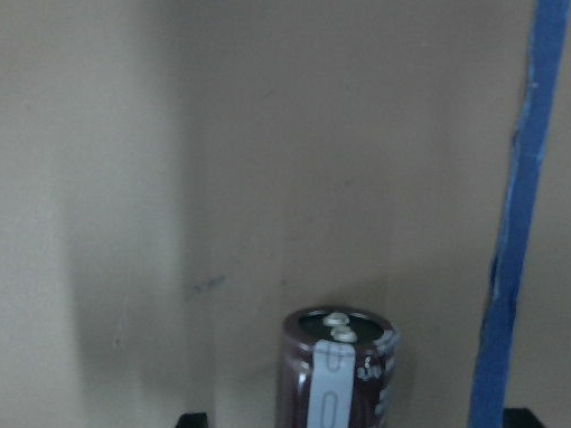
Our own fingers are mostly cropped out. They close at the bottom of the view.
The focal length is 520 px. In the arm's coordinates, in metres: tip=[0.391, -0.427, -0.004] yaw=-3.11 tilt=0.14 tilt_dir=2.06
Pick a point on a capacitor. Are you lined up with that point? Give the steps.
Capacitor: at (336, 368)
Where the gripper would land: (351, 426)
Error right in the picture ≈ -0.009 m
Error up in the picture ≈ 0.036 m
Picture right, in the arm's axes = (cos(yaw), sin(yaw)) = (cos(-3.11), sin(-3.11)) = (-1.000, -0.032)
Picture up, in the arm's axes = (-sin(yaw), cos(yaw)) = (0.032, -1.000)
Move = error right × picture right + error up × picture up = -0.009 × (-1.000, -0.032) + 0.036 × (0.032, -1.000) = (0.010, -0.036) m
Target = tip + move = (0.391, -0.427) + (0.010, -0.036) = (0.401, -0.463) m
Distance to move = √(0.010² + (-0.036)²) = 0.037 m
Lined up (within 0.02 m)? 0.037 ≥ 0.02, so no
